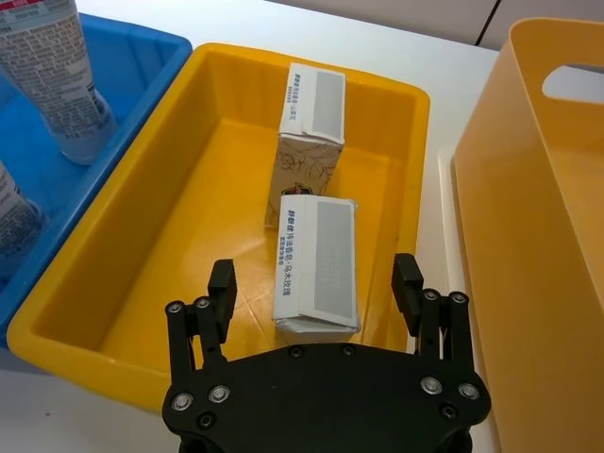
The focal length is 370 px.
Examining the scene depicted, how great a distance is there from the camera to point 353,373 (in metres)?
0.11

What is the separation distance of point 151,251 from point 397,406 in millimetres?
203

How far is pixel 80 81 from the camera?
232mm

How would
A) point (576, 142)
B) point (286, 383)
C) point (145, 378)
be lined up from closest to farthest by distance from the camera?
1. point (286, 383)
2. point (145, 378)
3. point (576, 142)

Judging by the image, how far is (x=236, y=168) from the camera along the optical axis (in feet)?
0.98

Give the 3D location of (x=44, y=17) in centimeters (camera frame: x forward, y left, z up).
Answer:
(18.8, 13.3, 10.7)

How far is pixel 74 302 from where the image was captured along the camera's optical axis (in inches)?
7.36

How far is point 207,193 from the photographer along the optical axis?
0.28m

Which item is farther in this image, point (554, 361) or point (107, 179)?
point (107, 179)

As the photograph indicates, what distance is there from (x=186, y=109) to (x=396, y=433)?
0.793 feet

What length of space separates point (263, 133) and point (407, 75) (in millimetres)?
171

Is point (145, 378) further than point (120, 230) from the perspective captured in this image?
No

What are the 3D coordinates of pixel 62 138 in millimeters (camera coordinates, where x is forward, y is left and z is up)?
(259, 170, 62)

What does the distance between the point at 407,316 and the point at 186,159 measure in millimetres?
201

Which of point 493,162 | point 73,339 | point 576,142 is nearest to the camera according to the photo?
point 73,339

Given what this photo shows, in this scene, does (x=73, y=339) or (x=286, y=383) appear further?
(x=73, y=339)

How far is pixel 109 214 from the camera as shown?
204mm

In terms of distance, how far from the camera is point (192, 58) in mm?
267

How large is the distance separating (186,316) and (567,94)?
17.31 inches

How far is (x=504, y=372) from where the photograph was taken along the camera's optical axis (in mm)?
207

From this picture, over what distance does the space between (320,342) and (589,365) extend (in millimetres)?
106

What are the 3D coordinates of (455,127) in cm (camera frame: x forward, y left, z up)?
(35.2, -14.5, 9.3)

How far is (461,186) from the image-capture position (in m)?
0.29
